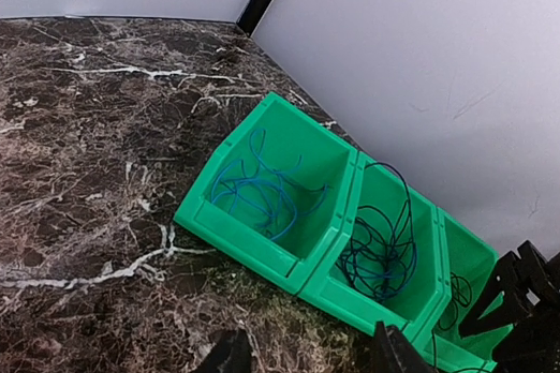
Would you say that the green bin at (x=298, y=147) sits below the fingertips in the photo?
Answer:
No.
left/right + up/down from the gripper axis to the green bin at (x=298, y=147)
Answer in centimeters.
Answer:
Go 0.9cm to the left and 7.9cm down.
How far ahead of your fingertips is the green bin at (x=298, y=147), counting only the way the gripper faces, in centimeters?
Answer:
Roughly 31.8cm ahead of the tips.
